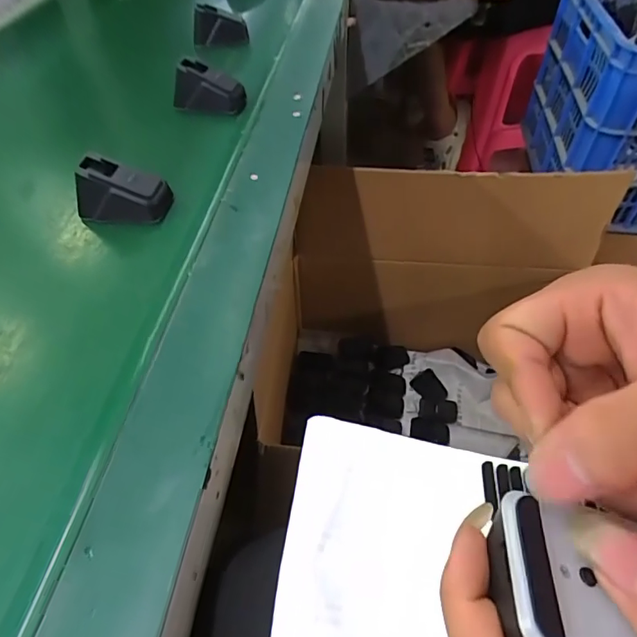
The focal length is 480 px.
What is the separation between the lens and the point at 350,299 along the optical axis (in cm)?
87.7

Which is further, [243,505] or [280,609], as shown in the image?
[243,505]

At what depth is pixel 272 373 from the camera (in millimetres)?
918

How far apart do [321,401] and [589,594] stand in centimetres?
81.3

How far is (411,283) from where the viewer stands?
84.3cm

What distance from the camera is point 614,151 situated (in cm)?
72.5

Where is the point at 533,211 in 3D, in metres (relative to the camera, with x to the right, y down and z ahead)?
(0.319, -0.159, 0.711)

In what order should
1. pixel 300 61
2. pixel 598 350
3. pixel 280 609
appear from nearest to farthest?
1. pixel 598 350
2. pixel 280 609
3. pixel 300 61

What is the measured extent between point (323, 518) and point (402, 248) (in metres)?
0.598

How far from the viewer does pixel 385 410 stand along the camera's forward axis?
2.921 feet

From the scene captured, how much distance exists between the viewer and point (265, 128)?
0.458 metres

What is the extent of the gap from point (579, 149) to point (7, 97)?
1.144 m

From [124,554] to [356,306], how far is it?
698mm

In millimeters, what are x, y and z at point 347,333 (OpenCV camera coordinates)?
(58, 30, 950)

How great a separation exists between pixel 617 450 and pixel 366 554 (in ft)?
0.519

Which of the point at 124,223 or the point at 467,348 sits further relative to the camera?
the point at 467,348

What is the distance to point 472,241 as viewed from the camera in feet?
2.516

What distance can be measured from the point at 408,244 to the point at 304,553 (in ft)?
2.016

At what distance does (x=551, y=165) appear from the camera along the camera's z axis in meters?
0.872

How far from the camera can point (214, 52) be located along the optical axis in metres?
0.655

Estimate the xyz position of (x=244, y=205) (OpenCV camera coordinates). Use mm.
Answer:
(-60, -91, 386)

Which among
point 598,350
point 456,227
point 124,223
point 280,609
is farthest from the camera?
point 456,227

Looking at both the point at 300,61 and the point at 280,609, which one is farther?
the point at 300,61
